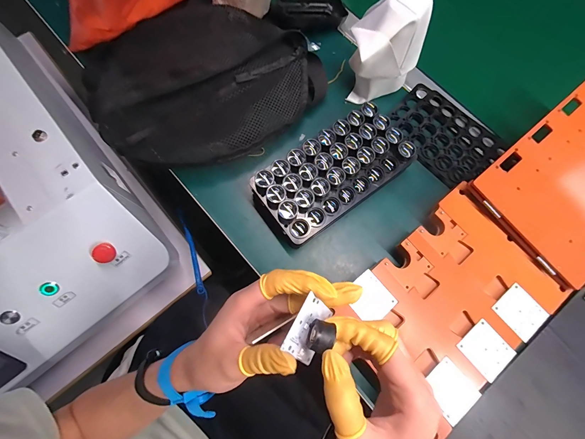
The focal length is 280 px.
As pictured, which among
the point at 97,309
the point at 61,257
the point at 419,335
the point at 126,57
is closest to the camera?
the point at 419,335

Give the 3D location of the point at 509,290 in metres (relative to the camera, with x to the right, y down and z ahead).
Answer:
(0.246, 0.081, 0.318)

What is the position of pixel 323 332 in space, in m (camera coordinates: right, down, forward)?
(0.021, 0.076, 0.189)

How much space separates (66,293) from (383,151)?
1.615 ft

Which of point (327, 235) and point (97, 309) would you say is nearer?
point (327, 235)

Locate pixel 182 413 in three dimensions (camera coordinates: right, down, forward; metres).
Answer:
(-0.166, 0.294, 0.425)

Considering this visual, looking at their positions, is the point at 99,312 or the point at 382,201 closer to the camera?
the point at 382,201

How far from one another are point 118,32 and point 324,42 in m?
0.29

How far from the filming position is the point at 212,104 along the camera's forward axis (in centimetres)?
38.1

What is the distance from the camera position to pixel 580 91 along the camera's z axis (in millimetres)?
357

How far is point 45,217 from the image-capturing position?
0.38 metres

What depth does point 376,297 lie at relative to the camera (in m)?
0.31

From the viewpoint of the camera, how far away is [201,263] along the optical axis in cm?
50.9

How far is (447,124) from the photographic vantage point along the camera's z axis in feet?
1.33

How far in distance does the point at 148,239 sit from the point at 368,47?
415mm

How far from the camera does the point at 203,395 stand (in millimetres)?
266

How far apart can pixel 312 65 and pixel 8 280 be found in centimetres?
51.0

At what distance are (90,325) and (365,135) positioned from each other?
0.51 m

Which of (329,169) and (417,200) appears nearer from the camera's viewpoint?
(329,169)

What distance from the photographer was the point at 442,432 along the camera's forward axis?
279mm

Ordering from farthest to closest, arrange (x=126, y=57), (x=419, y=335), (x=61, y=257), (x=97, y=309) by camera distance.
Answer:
(x=97, y=309) → (x=61, y=257) → (x=126, y=57) → (x=419, y=335)

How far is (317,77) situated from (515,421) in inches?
18.90

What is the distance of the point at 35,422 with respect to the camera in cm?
26.6
